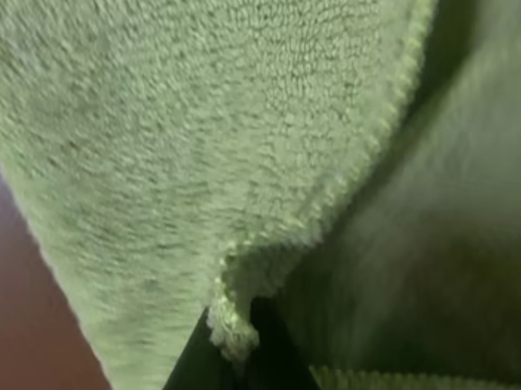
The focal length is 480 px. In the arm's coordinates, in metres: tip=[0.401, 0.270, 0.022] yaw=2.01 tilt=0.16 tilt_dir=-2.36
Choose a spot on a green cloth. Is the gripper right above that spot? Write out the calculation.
Green cloth: at (183, 34)
Spot straight below the gripper: (239, 263)
Offset right in the image ≈ -0.014 m
Offset up in the image ≈ 0.056 m
Image right, in the arm's axes = (cos(yaw), sin(yaw)) = (cos(2.01), sin(2.01)) = (-0.425, 0.905)
Image up, in the arm's axes = (-sin(yaw), cos(yaw)) = (-0.905, -0.425)
Move = offset right × image right + offset up × image up = -0.014 × (-0.425, 0.905) + 0.056 × (-0.905, -0.425) = (-0.045, -0.036) m
New position = tip + move = (0.401, 0.270) + (-0.045, -0.036) = (0.356, 0.234) m
Distance to move = √((-0.045)² + (-0.036)²) = 0.058 m
Lined up (within 0.02 m)? 0.058 ≥ 0.02, so no
